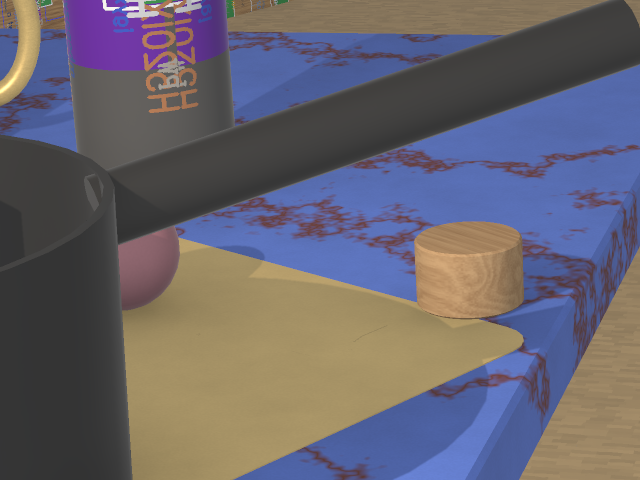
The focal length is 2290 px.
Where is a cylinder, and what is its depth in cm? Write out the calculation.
Position in the image: (469, 270)
Edge pixels: (416, 271), (522, 268)
Apparent size = sqrt((522 - 416)**2 + (271 - 268)**2) = 106 px
Real size ~ 3.7 cm
Depth = focal length * real size / apparent size = 2290 * 3.7 / 106 = 79.9 cm
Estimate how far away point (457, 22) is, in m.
4.913
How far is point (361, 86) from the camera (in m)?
0.676
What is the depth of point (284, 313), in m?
0.814
